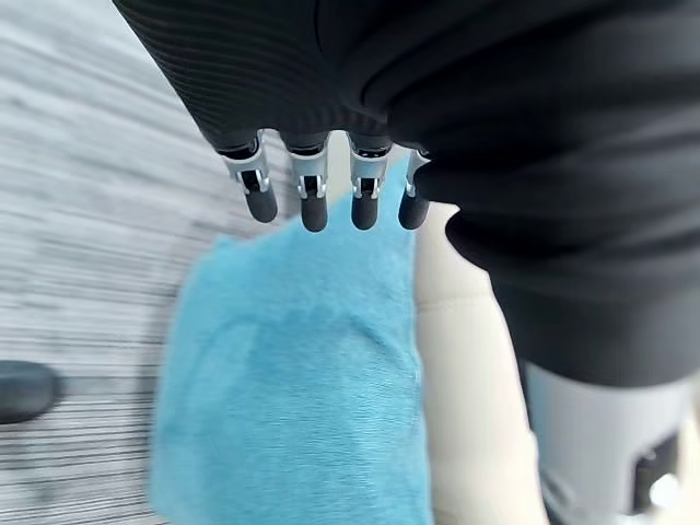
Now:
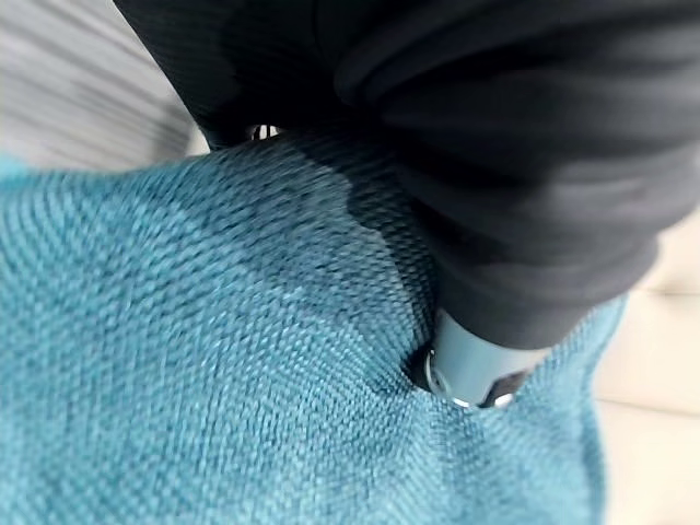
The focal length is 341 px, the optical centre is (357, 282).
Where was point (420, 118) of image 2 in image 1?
on the gripper
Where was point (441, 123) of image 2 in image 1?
on the gripper
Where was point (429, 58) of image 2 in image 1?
on the gripper
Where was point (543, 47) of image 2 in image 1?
on the gripper
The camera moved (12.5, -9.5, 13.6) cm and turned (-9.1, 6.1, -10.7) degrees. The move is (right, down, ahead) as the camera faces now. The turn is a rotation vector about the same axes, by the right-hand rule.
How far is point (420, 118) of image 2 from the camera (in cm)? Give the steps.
In image 1: it moves with the camera, so can't triangulate
Estimated depth ≈ 6.8 cm
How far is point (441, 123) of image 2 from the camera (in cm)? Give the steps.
In image 1: it moves with the camera, so can't triangulate
Estimated depth ≈ 6.5 cm
